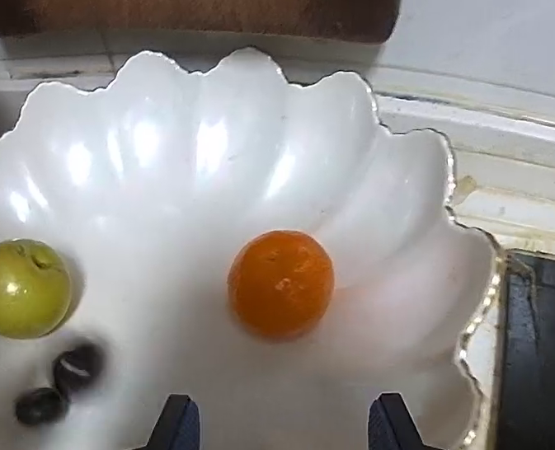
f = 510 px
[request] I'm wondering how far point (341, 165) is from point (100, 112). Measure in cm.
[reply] Around 14.0 cm.
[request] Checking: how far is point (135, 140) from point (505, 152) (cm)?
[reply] Approximately 20.7 cm.
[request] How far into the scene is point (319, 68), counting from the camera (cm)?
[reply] Somewhere near 27.4 cm.
